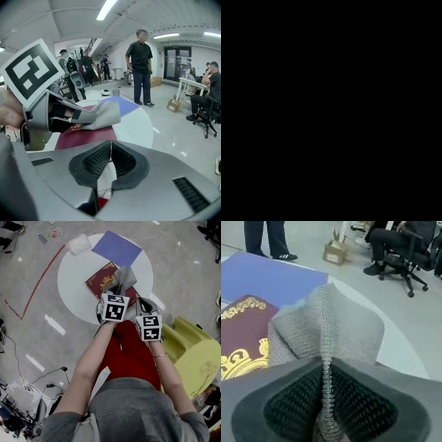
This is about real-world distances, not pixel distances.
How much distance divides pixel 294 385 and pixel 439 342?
1.496m

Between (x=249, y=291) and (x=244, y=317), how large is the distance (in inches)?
4.04

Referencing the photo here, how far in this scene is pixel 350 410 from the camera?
0.324 ft

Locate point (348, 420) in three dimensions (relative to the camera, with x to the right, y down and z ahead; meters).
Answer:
(0.011, 0.058, 0.103)

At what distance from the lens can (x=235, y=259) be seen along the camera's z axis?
27.1cm

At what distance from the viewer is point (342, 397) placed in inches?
4.11

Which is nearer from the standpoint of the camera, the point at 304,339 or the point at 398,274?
the point at 304,339

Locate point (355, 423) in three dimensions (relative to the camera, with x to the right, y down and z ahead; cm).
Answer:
(1.4, 5.6, 9.5)

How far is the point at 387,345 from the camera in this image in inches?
9.27

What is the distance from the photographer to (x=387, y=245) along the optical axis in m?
1.412

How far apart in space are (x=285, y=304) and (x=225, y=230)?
8.046ft

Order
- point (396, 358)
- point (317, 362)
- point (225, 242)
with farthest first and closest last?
point (225, 242), point (396, 358), point (317, 362)

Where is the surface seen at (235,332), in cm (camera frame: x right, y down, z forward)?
(-8.8, 0.5, 13.6)

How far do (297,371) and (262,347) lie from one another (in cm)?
5.7

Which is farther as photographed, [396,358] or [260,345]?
[396,358]

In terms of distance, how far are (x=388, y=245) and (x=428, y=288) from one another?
879 millimetres

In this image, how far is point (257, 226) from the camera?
1.041m

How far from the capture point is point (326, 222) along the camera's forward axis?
9.133 ft

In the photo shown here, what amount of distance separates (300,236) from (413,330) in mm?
1965

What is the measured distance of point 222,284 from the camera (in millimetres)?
222

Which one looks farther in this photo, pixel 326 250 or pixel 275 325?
pixel 326 250

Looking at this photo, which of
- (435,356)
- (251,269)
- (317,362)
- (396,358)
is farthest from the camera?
(435,356)

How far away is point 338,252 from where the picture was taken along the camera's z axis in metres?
1.585
